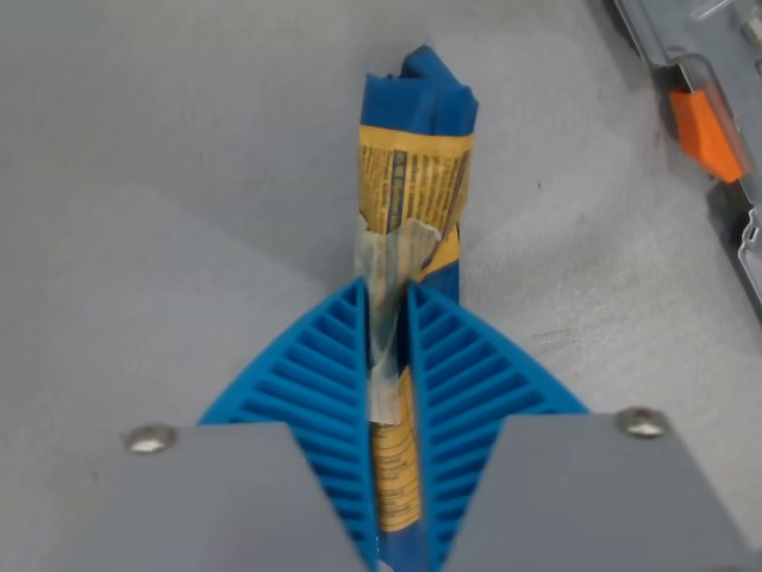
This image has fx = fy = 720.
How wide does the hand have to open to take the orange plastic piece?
About 0.5 inches.
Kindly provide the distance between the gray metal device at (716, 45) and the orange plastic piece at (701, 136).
About 0.9 inches.
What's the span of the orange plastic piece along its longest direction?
About 1.0 inches.
